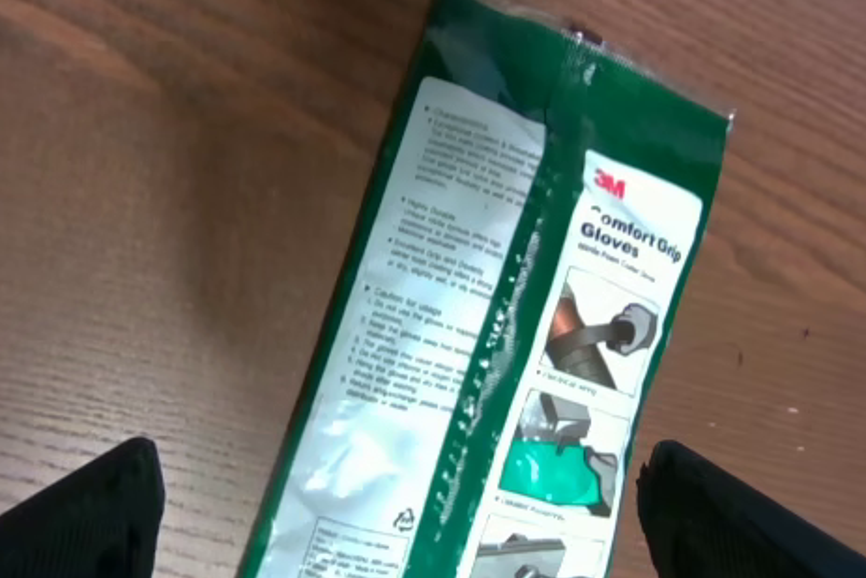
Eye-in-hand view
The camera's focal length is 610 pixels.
Question: Tell me how much farther the gripper must advance to line up with the package @ <449, 485>. Use inches. Just the number.
Answer: 3.4

Question: Relative to my gripper, is the package @ <449, 485> on the left or the right?
Answer: right

